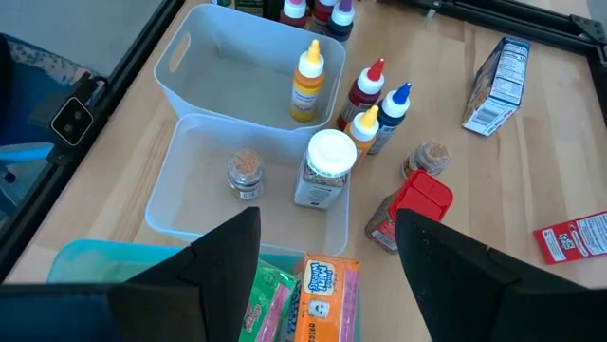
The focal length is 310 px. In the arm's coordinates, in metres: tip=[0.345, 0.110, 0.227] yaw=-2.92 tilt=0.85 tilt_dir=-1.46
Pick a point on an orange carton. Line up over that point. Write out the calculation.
Orange carton: pixel (329, 274)
Spot straight below the gripper: (296, 273)
Gap right in the picture ≈ 0.021 m
Gap up in the picture ≈ -0.001 m
Picture right, in the arm's axes = (cos(yaw), sin(yaw)) = (cos(-2.92), sin(-2.92)) = (-0.976, -0.220)
Picture up, in the arm's axes = (-sin(yaw), cos(yaw)) = (0.220, -0.976)
Move = gap right × picture right + gap up × picture up = 0.021 × (-0.976, -0.220) + (-0.001) × (0.220, -0.976) = (-0.021, -0.004) m
Goal = tip + move = (0.345, 0.110) + (-0.021, -0.004) = (0.324, 0.106) m
Length of the move = √((-0.021)² + (-0.004)²) = 0.021 m
Lined up before the move (within 0.02 m)? 0.021 ≥ 0.02, so no
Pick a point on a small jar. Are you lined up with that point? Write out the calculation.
Small jar: pixel (245, 162)
Spot straight below the gripper: (296, 273)
Gap right in the picture ≈ -0.047 m
Gap up in the picture ≈ 0.115 m
Picture right, in the arm's axes = (cos(yaw), sin(yaw)) = (cos(-2.92), sin(-2.92)) = (-0.976, -0.220)
Picture up, in the arm's axes = (-sin(yaw), cos(yaw)) = (0.220, -0.976)
Move = gap right × picture right + gap up × picture up = -0.047 × (-0.976, -0.220) + 0.115 × (0.220, -0.976) = (0.071, -0.102) m
Goal = tip + move = (0.345, 0.110) + (0.071, -0.102) = (0.416, 0.008) m
Length of the move = √(0.071² + (-0.102)²) = 0.124 m
Lined up (within 0.02 m)? 0.124 ≥ 0.02, so no
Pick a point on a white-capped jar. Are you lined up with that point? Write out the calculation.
White-capped jar: pixel (329, 160)
Spot straight below the gripper: (296, 273)
Gap right in the picture ≈ 0.029 m
Gap up in the picture ≈ 0.099 m
Picture right, in the arm's axes = (cos(yaw), sin(yaw)) = (cos(-2.92), sin(-2.92)) = (-0.976, -0.220)
Picture up, in the arm's axes = (-sin(yaw), cos(yaw)) = (0.220, -0.976)
Move = gap right × picture right + gap up × picture up = 0.029 × (-0.976, -0.220) + 0.099 × (0.220, -0.976) = (-0.007, -0.103) m
Goal = tip + move = (0.345, 0.110) + (-0.007, -0.103) = (0.338, 0.007) m
Length of the move = √((-0.007)² + (-0.103)²) = 0.103 m
Lined up (within 0.02 m)? 0.103 ≥ 0.02, so no
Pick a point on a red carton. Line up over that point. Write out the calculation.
Red carton: pixel (572, 240)
Spot straight below the gripper: (296, 273)
Gap right in the picture ≈ 0.317 m
Gap up in the picture ≈ 0.053 m
Picture right, in the arm's axes = (cos(yaw), sin(yaw)) = (cos(-2.92), sin(-2.92)) = (-0.976, -0.220)
Picture up, in the arm's axes = (-sin(yaw), cos(yaw)) = (0.220, -0.976)
Move = gap right × picture right + gap up × picture up = 0.317 × (-0.976, -0.220) + 0.053 × (0.220, -0.976) = (-0.298, -0.121) m
Goal = tip + move = (0.345, 0.110) + (-0.298, -0.121) = (0.047, -0.011) m
Length of the move = √((-0.298)² + (-0.121)²) = 0.322 m
Lined up before the move (within 0.02 m)? 0.322 ≥ 0.02, so no
